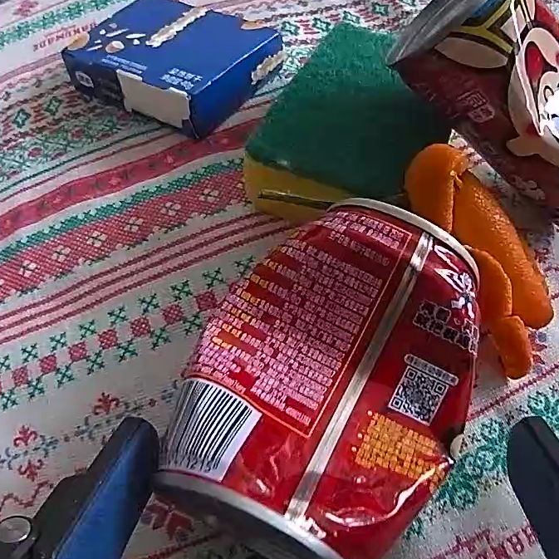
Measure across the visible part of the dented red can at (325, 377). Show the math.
Actual size ≈ 6.4 cm
Edges: (210, 318), (454, 445)
Size in pixels = sqrt((454 - 210)^2 + (445 - 318)^2) = 275 px
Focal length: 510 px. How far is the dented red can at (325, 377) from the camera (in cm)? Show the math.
Distance = focal length * actual size / size in pixels = 510 * 6.4 / 275 = 11.9 cm
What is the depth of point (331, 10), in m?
0.256
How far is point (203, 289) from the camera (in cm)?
16.0
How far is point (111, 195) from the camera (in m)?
0.181
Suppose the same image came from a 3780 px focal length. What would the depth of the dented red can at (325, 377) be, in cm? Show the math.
Distance = focal length * actual size / size in pixels = 3780 * 6.4 / 275 = 88.0 cm
